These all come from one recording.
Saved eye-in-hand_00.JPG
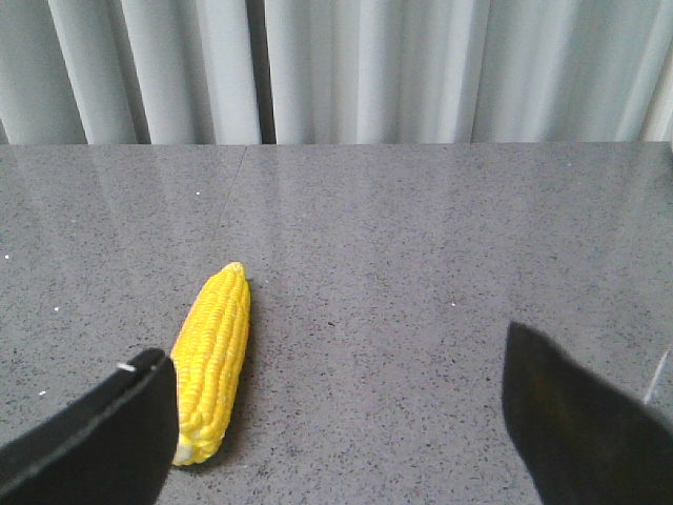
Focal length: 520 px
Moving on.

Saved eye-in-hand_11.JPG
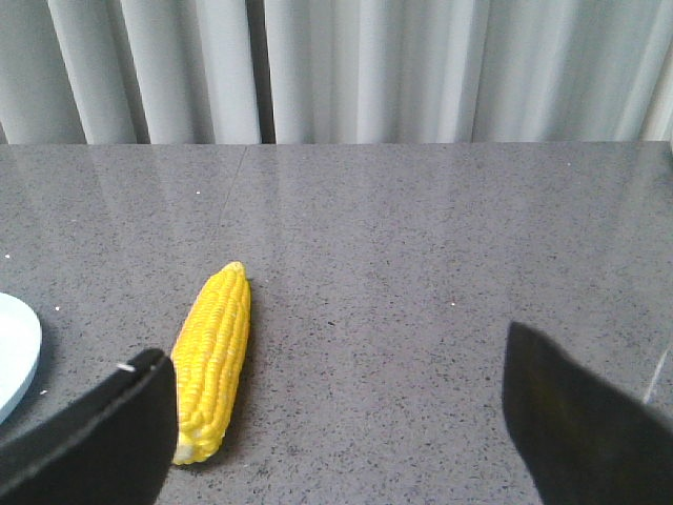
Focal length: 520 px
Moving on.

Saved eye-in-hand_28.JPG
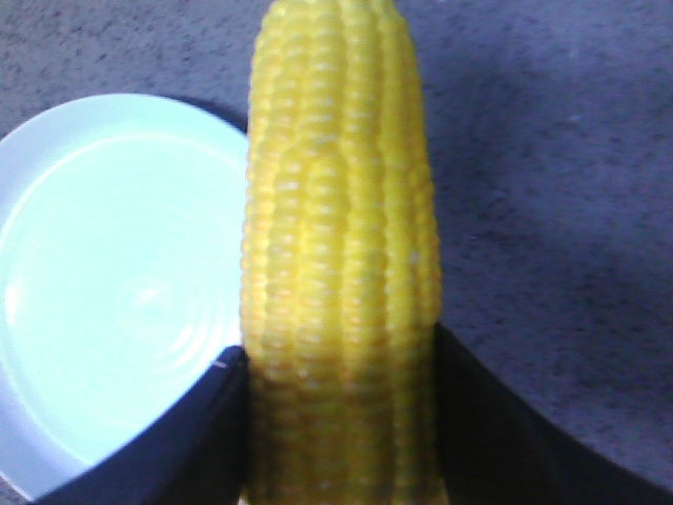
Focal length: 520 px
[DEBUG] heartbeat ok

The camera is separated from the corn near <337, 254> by 10.0 centimeters.
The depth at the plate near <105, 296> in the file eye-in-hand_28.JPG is 24.0 centimeters.
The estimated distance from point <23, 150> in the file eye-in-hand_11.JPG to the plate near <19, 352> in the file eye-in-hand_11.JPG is 42.2 centimeters.
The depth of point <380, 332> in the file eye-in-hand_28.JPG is 9.9 centimeters.
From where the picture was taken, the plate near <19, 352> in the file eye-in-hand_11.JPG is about 38.7 centimeters away.
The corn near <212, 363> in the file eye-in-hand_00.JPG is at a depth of 32.7 centimeters.
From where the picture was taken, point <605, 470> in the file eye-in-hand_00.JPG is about 7.8 centimeters away.
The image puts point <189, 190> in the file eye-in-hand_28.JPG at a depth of 23.3 centimeters.
